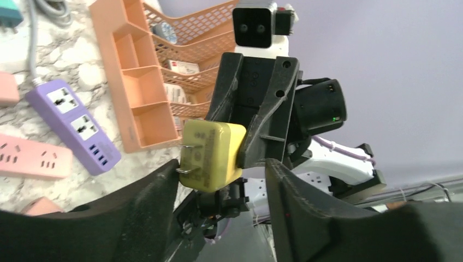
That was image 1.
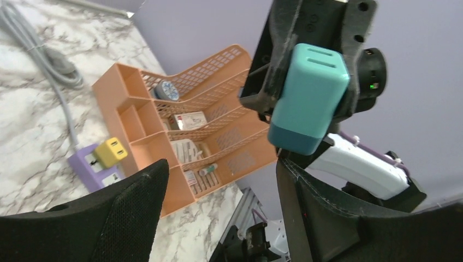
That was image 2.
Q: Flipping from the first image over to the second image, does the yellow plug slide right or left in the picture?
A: left
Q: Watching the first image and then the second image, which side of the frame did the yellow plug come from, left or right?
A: right
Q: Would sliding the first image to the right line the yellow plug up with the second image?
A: no
